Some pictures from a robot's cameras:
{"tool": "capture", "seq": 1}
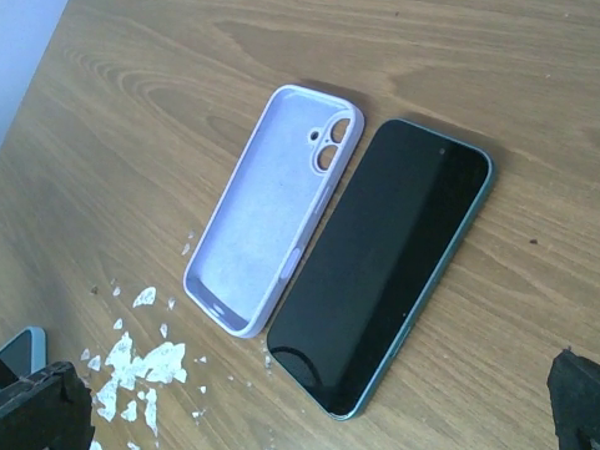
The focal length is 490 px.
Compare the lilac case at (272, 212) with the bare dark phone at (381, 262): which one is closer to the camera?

The bare dark phone

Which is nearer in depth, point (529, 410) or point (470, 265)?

Point (529, 410)

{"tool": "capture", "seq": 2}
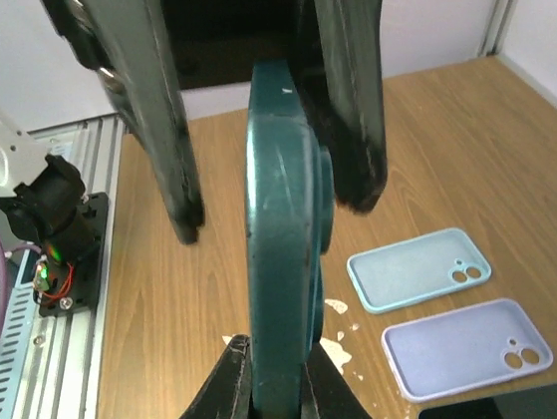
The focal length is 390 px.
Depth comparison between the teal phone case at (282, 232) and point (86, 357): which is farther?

Point (86, 357)

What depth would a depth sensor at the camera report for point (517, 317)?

40.1 cm

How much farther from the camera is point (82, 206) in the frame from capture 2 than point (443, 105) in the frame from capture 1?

31.5 cm

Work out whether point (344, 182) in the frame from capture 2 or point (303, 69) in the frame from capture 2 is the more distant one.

Point (303, 69) in the frame from capture 2

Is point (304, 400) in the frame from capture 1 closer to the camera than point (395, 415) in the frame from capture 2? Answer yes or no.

Yes

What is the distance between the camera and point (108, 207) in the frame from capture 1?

43.2 cm

